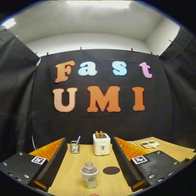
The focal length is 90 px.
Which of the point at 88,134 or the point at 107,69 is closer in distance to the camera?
the point at 88,134

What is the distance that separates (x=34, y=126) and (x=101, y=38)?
2.10 metres

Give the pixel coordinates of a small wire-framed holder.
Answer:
(74,146)

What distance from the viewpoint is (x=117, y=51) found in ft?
3.76

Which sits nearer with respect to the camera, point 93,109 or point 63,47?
point 93,109

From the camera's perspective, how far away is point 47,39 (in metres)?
1.45

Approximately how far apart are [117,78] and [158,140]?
900 mm

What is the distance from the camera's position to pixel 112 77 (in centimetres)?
98.6

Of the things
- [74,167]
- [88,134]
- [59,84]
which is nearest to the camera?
[74,167]

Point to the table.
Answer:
(72, 174)

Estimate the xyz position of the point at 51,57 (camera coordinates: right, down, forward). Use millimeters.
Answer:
(-690, -723, 1110)

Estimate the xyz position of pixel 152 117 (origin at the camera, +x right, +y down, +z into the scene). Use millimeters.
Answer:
(657, 258, 897)

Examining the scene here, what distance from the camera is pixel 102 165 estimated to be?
38.5 centimetres

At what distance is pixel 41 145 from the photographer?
0.74 m

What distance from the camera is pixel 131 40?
1545 mm

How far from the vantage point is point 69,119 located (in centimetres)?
86.4

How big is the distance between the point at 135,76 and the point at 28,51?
4.936 feet

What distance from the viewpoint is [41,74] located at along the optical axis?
0.97 m

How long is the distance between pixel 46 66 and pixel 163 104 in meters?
1.68
